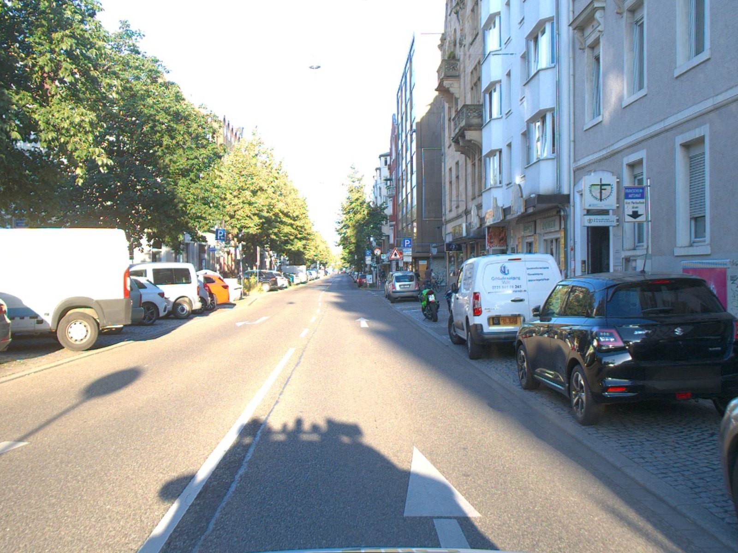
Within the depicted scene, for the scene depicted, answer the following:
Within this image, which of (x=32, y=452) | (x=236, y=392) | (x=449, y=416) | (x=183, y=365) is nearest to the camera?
(x=32, y=452)

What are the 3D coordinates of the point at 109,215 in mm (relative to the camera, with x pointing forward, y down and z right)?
(29485, -2296, -10337)

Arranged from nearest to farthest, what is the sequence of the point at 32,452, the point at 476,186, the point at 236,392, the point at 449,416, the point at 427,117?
the point at 32,452, the point at 449,416, the point at 236,392, the point at 476,186, the point at 427,117

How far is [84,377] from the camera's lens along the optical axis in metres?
11.1

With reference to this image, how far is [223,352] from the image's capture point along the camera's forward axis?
14646mm

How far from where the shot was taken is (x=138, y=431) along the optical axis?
726 cm

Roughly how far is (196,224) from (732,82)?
23.1 m

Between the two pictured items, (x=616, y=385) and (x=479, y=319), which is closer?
(x=616, y=385)

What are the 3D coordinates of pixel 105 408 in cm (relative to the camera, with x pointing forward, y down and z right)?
(857, 146, -303)

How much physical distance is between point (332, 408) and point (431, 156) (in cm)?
6267

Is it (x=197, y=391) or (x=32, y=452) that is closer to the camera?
(x=32, y=452)

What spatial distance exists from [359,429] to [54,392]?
15.0ft

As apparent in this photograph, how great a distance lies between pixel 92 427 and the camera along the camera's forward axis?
742 centimetres

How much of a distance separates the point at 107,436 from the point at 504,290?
7.98 metres

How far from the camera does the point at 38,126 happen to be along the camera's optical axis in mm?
16916

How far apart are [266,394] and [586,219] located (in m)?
11.4

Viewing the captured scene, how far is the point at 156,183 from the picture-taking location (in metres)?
29.7

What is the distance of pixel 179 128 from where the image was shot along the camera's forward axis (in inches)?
1226

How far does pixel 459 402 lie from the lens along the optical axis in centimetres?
928

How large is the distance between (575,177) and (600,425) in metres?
15.7

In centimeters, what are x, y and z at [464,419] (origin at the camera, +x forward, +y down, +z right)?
(808, 148, 103)

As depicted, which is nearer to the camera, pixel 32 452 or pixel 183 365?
pixel 32 452

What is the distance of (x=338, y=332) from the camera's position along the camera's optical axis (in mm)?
20270
